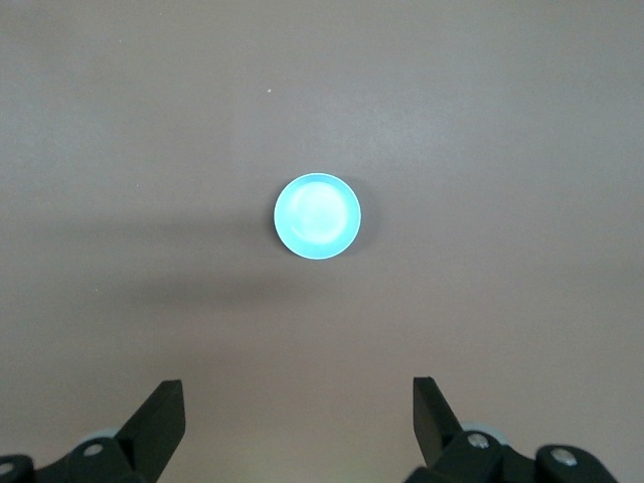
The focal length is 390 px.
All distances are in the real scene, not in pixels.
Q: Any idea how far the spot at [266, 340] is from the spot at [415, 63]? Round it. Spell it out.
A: forty-seven centimetres
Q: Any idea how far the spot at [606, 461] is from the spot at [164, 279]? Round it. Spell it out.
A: eighty centimetres
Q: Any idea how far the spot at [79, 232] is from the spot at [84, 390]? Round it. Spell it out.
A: twenty-six centimetres
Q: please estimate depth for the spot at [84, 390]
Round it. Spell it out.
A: sixty-two centimetres
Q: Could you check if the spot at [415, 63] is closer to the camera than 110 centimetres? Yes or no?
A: yes
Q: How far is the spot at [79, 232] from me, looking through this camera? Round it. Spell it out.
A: fifty-eight centimetres
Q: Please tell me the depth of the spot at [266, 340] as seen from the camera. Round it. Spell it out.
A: sixty-one centimetres
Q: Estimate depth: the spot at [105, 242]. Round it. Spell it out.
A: fifty-eight centimetres
